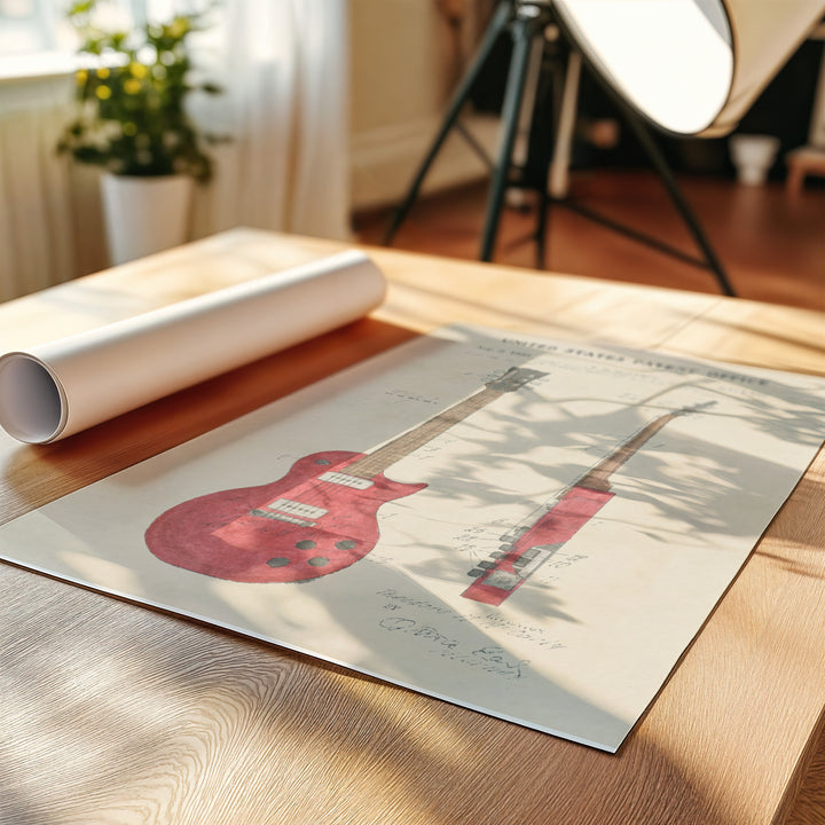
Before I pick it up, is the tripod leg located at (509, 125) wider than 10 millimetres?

Yes

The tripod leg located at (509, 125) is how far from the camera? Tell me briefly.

The z-distance from the camera to the tripod leg located at (509, 125) is 303.9 centimetres.

